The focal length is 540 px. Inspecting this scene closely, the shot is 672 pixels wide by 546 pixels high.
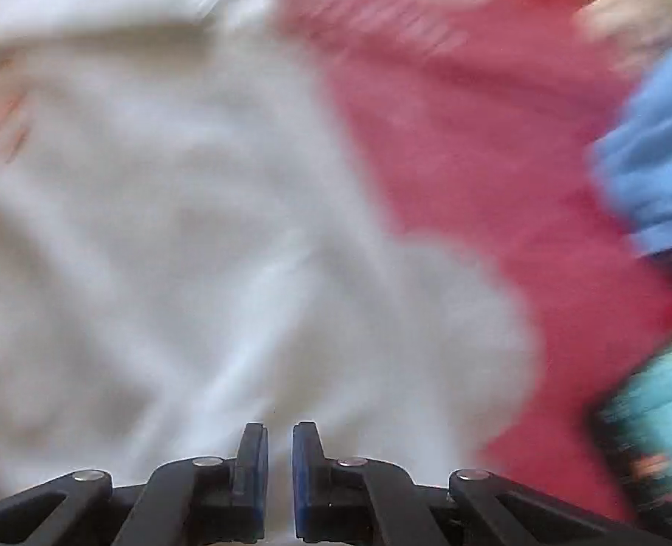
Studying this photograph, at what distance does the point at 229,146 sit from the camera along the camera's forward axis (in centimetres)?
27.1

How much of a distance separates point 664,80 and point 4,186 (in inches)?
15.40

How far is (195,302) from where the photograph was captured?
0.715 ft

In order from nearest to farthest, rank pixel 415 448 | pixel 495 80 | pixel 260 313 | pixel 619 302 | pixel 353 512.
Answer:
pixel 353 512 < pixel 415 448 < pixel 260 313 < pixel 619 302 < pixel 495 80

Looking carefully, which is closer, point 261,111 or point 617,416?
point 617,416

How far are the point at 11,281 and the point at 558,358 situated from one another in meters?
0.248

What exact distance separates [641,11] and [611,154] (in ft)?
0.723

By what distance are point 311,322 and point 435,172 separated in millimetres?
128

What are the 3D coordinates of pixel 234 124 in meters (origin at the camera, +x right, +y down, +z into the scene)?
(-0.052, -0.079, 0.281)

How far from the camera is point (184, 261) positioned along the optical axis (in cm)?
23.0

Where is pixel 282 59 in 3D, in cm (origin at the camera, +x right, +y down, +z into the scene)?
(-3.0, -12.8, 31.0)

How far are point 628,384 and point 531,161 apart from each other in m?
0.163

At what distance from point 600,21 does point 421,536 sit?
1.690 feet

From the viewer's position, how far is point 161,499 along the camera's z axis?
0.074m

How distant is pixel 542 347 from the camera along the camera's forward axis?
233 millimetres

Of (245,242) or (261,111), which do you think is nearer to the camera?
(245,242)

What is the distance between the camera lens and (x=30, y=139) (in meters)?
0.264

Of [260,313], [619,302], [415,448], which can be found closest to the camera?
[415,448]

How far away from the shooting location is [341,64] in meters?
0.345

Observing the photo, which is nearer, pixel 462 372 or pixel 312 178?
pixel 462 372

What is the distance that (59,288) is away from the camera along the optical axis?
217mm

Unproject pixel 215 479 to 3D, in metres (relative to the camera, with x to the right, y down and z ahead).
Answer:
(-0.020, 0.036, 0.089)

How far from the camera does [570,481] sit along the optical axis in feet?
0.639
